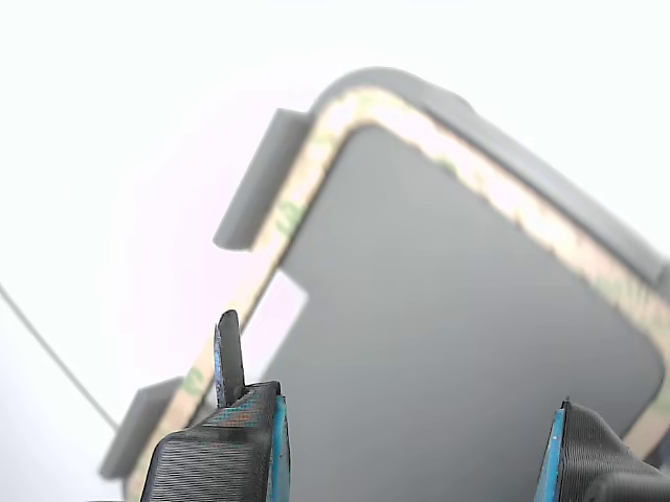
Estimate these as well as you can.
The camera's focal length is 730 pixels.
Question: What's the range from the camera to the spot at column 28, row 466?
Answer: 43.1 centimetres

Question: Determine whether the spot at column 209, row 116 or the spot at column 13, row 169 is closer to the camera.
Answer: the spot at column 209, row 116

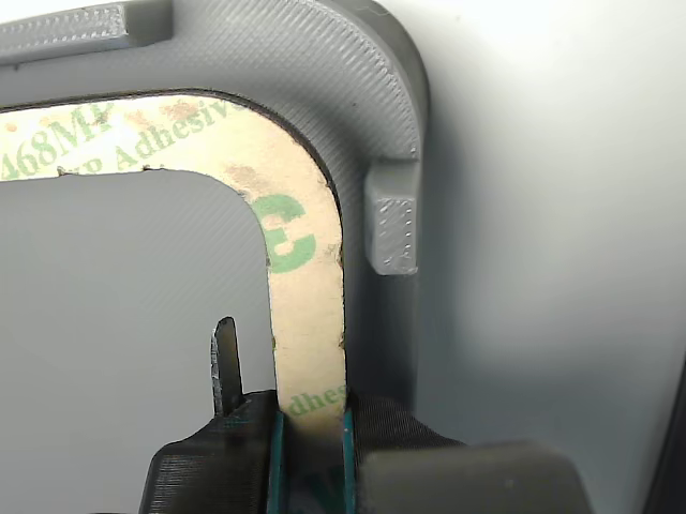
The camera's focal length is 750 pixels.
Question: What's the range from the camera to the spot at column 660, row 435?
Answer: 20.6 centimetres

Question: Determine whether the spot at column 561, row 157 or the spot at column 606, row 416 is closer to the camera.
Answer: the spot at column 561, row 157

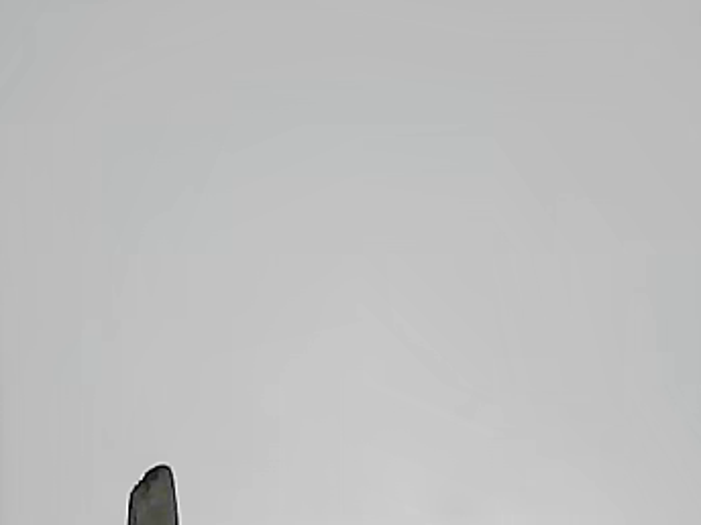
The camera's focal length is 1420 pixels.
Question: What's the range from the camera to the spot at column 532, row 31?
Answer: 34.6 centimetres

